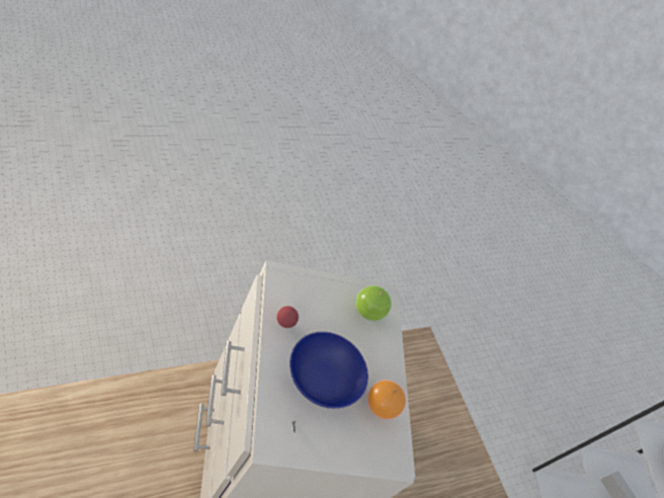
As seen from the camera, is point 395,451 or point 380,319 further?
point 380,319

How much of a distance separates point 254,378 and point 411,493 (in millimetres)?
674

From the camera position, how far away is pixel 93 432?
1329 millimetres

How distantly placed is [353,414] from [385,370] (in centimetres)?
11.4

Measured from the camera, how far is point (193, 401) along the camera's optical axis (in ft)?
4.748

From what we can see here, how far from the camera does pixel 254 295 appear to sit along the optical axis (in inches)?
45.28

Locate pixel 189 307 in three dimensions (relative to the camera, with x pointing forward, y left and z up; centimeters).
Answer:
(256.5, 60.1, -24.9)

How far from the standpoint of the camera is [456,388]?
172.8 centimetres

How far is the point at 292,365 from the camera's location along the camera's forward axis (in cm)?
103.3

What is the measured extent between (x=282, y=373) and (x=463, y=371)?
197.2cm

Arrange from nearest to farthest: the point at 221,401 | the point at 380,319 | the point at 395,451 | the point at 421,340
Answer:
the point at 395,451 < the point at 380,319 < the point at 221,401 < the point at 421,340

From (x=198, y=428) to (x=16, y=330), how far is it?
1.297 m

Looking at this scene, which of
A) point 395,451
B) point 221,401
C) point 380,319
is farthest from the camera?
point 221,401

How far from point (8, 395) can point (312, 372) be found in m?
0.726

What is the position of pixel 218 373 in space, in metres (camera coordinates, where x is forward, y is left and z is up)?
(1.410, 0.261, -0.289)

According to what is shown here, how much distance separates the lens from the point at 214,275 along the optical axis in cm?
270.3

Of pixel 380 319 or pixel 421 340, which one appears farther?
pixel 421 340

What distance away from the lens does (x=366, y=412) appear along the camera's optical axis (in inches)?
41.62

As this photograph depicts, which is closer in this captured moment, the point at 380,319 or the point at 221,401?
the point at 380,319

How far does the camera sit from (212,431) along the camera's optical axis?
1323 mm

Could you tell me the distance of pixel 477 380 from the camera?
9.361 feet

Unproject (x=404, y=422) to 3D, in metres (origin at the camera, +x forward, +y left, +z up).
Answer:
(1.071, -0.125, -0.300)

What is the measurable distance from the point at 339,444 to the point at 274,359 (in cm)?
17.8
